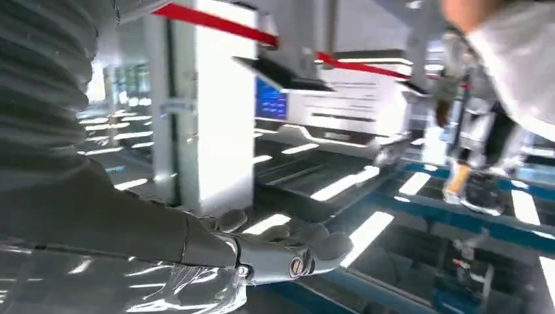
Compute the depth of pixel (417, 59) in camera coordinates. 118.1 inches
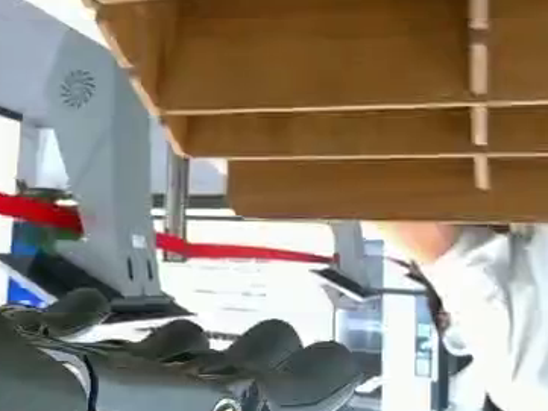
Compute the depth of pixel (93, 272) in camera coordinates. 55.3 inches
